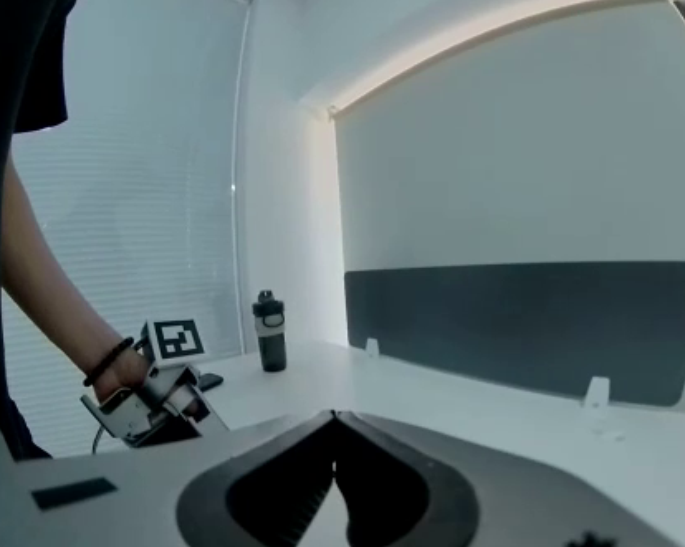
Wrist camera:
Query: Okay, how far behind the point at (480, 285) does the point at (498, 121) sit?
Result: 0.080 m
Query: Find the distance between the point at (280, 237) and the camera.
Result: 0.884 m
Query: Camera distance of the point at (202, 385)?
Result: 0.504 m
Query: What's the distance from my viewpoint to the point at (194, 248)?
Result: 0.723 m
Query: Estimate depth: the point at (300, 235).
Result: 0.931 m
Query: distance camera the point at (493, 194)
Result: 0.571 m
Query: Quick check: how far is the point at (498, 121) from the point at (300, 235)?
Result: 0.733 m
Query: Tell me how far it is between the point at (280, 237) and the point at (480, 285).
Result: 0.672 m
